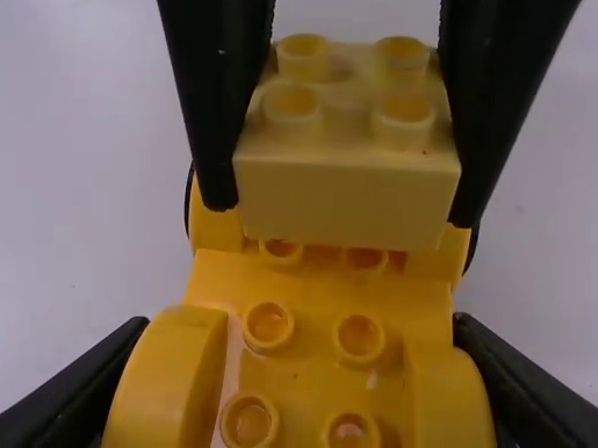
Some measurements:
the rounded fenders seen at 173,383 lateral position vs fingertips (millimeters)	left: 19
